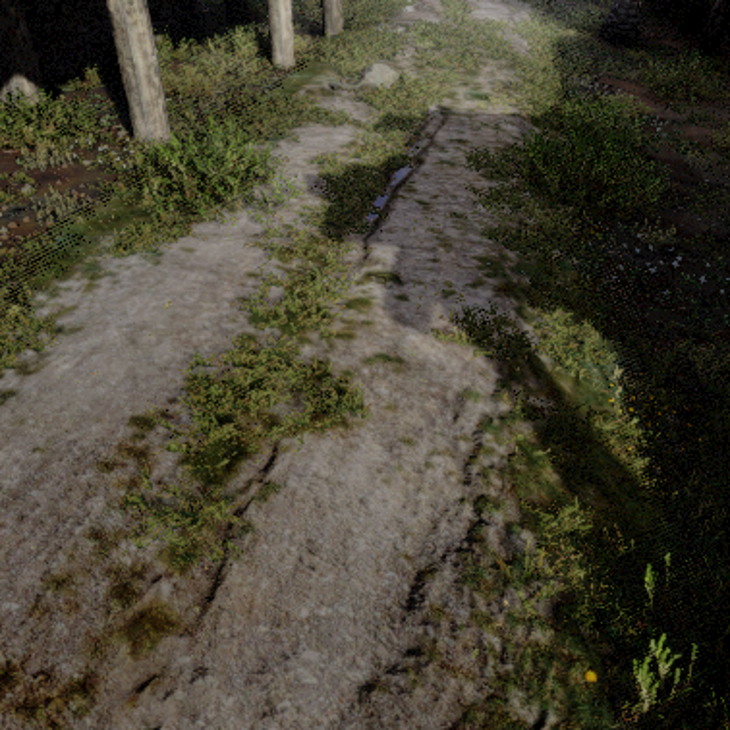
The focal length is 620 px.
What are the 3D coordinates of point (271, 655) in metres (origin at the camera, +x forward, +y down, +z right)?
(2.99, 1.25, -0.39)

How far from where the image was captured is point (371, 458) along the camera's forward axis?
12.6 feet

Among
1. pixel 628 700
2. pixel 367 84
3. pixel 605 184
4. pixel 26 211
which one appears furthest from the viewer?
pixel 367 84

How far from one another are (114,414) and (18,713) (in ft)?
5.21

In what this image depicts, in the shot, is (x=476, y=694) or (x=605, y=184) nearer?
(x=476, y=694)

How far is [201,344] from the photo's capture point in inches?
179

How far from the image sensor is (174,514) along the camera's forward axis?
136 inches

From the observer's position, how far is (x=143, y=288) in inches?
196

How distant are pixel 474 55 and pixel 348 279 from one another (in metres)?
8.94

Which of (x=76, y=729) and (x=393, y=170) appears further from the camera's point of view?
(x=393, y=170)

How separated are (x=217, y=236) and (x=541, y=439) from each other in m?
3.40

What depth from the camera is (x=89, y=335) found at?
4508 millimetres

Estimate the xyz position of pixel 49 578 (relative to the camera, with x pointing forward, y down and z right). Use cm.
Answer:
(321, 96, -144)

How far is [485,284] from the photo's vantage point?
536 centimetres

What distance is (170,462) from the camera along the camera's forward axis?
376 centimetres

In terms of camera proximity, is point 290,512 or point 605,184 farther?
point 605,184

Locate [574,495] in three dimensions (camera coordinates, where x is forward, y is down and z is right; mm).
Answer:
(3743, 769, 1271)

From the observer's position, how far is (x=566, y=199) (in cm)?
682

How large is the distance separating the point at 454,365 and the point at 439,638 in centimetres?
195

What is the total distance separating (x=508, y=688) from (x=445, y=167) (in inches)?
236

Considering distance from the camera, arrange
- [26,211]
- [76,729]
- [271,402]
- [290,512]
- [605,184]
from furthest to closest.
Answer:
1. [605,184]
2. [26,211]
3. [271,402]
4. [290,512]
5. [76,729]

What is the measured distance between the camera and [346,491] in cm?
365

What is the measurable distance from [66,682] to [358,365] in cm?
235
